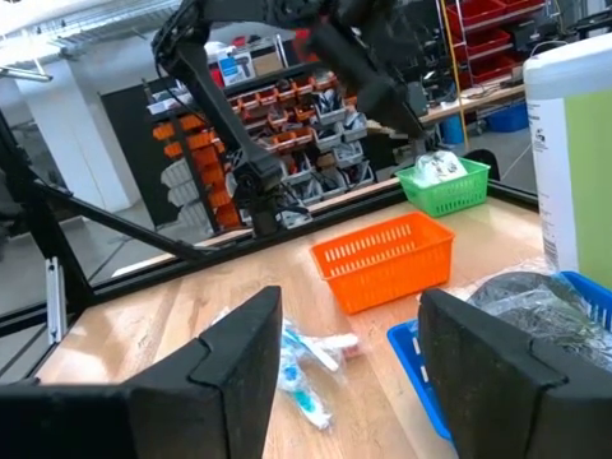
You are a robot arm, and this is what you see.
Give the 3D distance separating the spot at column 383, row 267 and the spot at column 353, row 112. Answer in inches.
approximately 80.2 inches
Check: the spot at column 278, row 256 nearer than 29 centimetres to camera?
no
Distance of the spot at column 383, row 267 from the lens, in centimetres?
approximately 44.1 centimetres
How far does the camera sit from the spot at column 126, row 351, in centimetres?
approximately 53.4 centimetres
